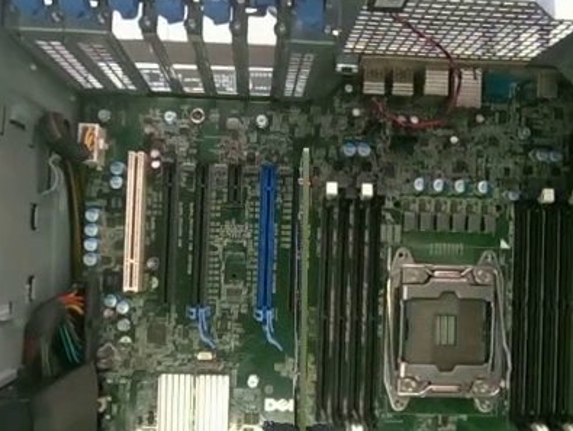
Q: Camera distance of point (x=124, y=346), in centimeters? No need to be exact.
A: 35 cm
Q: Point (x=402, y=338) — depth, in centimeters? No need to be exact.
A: 36 cm
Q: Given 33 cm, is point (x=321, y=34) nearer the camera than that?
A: yes
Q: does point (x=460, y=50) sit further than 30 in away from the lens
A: no
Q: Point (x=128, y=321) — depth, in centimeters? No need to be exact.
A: 35 cm
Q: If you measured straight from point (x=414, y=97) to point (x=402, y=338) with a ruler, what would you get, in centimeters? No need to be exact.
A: 15 cm
